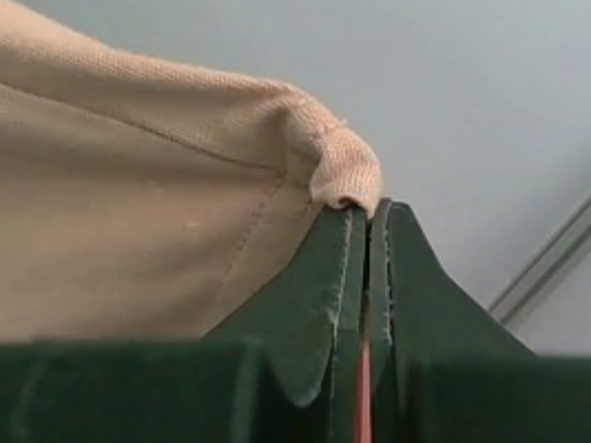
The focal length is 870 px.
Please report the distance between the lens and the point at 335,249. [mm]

about 114mm

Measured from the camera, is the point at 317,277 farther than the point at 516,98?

no

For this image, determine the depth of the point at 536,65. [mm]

about 845mm

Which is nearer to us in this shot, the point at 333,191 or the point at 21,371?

the point at 21,371

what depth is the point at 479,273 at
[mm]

about 980mm

